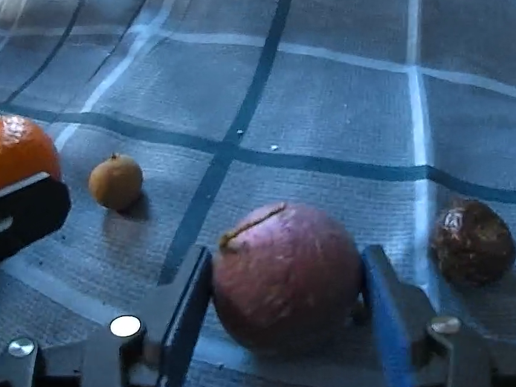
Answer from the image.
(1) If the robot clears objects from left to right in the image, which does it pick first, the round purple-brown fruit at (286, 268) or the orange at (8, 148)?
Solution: the orange
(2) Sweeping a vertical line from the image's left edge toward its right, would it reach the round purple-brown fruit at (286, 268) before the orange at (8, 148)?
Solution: no
